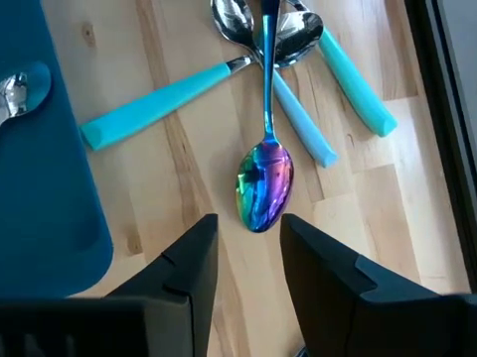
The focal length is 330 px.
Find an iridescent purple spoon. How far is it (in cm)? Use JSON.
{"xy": [265, 170], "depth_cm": 21.9}
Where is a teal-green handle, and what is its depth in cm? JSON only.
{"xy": [113, 127], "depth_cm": 21.3}
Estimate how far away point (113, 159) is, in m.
0.220
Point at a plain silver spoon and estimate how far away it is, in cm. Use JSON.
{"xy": [19, 94], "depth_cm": 20.2}
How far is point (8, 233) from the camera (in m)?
0.200
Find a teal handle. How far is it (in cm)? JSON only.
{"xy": [374, 114], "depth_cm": 26.2}
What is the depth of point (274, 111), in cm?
25.3
